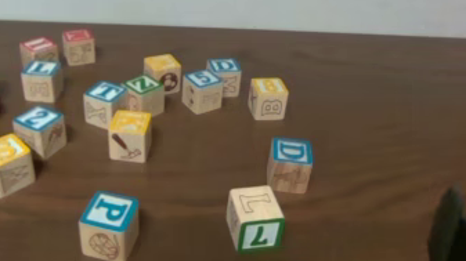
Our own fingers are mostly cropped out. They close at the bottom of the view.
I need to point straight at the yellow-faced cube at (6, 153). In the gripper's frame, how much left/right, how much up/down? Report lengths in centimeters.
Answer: left: 14.3, down: 10.1
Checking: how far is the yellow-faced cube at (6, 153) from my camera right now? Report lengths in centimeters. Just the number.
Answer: 32.1
